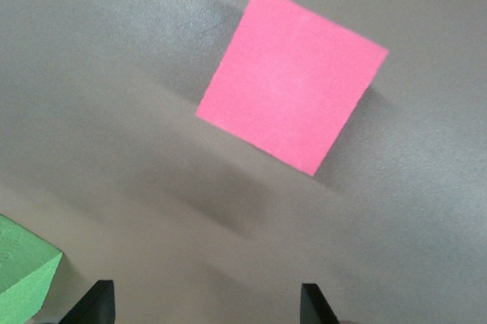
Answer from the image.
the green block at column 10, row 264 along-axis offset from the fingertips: 1.7 in
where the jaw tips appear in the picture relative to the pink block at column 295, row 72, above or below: below
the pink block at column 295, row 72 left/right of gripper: right
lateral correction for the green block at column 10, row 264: left
